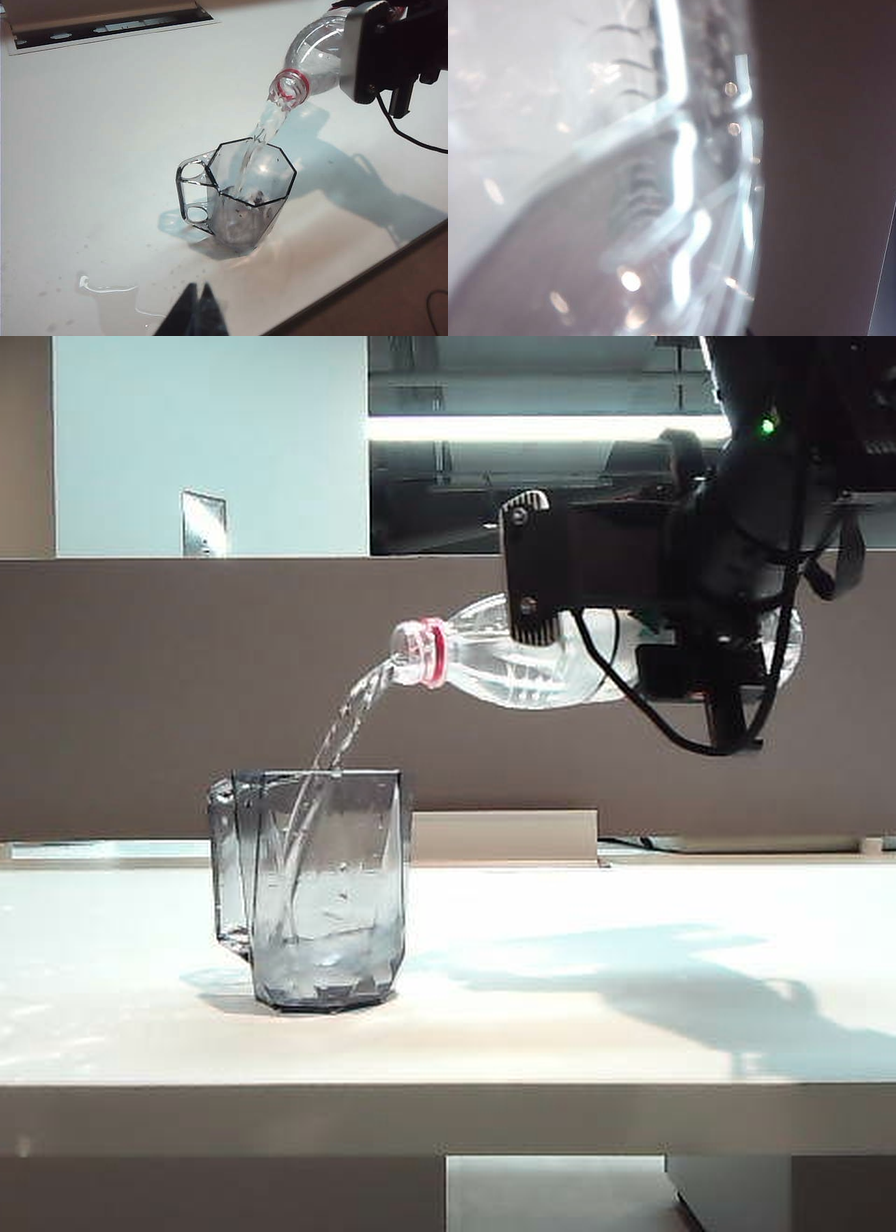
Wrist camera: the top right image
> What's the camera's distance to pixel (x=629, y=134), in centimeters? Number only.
47.4
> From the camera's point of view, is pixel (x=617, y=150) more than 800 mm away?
no
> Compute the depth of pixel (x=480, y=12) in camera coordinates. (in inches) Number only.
12.6
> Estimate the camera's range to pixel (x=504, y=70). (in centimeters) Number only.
34.5
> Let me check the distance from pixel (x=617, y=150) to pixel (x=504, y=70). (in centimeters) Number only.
16.3
